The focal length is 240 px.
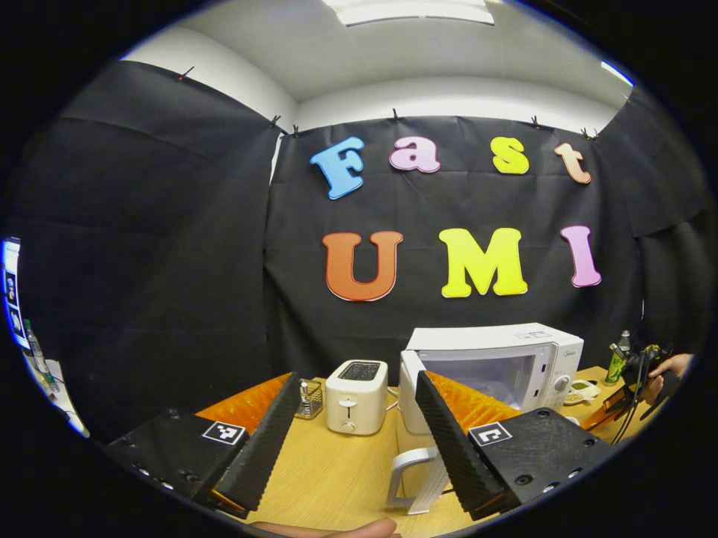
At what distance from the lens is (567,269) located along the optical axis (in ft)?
2.22

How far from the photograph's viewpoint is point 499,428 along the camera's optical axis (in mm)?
60

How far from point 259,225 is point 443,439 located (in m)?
1.03

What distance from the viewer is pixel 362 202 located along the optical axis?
0.94 metres

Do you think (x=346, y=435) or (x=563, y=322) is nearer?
(x=346, y=435)

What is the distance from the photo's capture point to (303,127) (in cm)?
111.1

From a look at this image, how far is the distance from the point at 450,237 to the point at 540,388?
66.6 cm

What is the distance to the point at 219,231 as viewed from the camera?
2.554ft

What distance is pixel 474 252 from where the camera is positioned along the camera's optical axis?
0.81 meters

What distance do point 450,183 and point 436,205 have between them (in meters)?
0.14

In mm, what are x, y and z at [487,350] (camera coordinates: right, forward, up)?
(249, 393, -179)

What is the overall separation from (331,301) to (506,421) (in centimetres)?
83.2

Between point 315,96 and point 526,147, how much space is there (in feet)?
6.35

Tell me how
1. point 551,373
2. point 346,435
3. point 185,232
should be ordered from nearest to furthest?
1. point 551,373
2. point 346,435
3. point 185,232

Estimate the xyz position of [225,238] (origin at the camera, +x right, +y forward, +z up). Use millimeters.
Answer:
(-506, 799, 131)

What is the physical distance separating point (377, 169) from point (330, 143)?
12.48 inches

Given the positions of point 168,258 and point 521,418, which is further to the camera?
point 168,258

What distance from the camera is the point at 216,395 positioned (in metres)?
0.65

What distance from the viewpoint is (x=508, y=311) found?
733 millimetres

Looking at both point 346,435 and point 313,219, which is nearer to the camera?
point 346,435

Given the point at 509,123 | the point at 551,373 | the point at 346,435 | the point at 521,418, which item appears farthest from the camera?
the point at 509,123

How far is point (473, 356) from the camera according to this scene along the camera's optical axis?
1.317ft

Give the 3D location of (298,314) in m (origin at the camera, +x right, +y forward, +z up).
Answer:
(-0.233, 0.884, -0.197)
